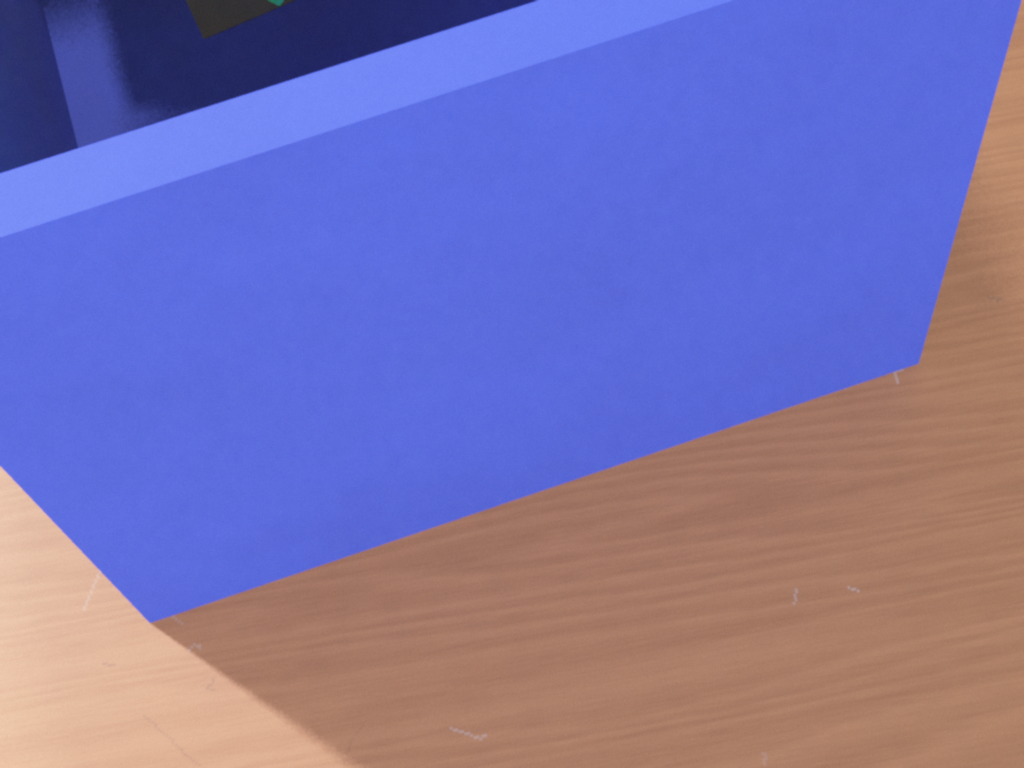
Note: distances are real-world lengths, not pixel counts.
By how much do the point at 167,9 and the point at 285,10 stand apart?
0.035 metres

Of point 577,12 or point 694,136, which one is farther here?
point 694,136

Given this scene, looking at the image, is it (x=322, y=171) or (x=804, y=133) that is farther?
(x=804, y=133)

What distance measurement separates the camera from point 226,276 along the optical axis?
0.290 metres

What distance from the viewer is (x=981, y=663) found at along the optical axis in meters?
0.390

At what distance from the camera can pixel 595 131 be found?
0.287 meters

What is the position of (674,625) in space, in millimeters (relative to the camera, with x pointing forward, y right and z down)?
(400, 38, 57)

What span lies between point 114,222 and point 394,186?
0.046m

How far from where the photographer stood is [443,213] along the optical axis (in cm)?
29.5

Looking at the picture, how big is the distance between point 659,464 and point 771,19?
16.3cm

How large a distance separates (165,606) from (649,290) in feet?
0.481

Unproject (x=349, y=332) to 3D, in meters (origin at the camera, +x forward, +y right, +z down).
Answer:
(0.320, -0.031, -0.010)

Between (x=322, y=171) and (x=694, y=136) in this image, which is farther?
(x=694, y=136)

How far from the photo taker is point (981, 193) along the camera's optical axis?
442 mm

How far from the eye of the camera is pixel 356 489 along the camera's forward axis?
0.383 metres

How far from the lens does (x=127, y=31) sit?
487 mm

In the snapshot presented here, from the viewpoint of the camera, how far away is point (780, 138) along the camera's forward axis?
1.011ft

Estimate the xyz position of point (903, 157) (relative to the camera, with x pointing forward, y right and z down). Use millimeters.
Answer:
(329, 76, -44)

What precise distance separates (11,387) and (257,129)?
7.2 cm

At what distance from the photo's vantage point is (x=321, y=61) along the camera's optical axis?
476 mm

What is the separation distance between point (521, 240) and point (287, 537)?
0.117 metres
